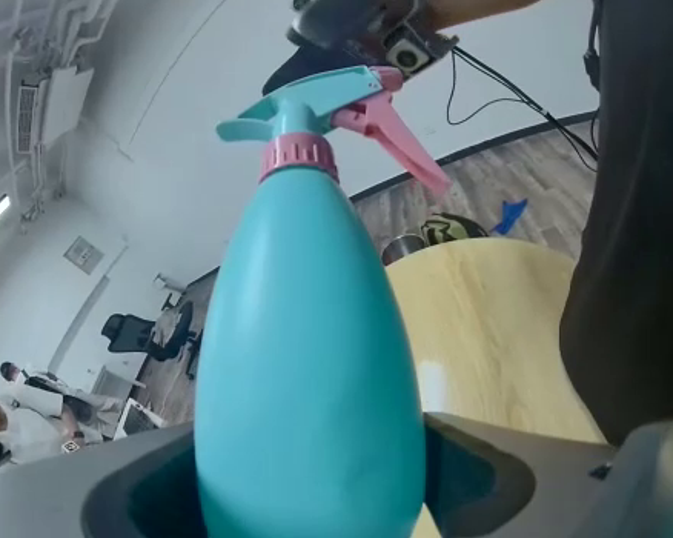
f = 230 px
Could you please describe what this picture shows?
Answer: A teal spray bottle with a pink trigger stands out in the foreground between gripper jaws, with a light wooden surface, a black office chair and a white-walled room behind it.
Pick the nearer of point 412,186 and point 441,308.
Answer: That would be point 441,308.
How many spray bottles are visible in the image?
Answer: One spray bottle
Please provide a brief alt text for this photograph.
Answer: Spray bottle between gripper jaws
Need to know if the bottle at pixel 311,405 is further from the camera than point 380,240.
Answer: Nope
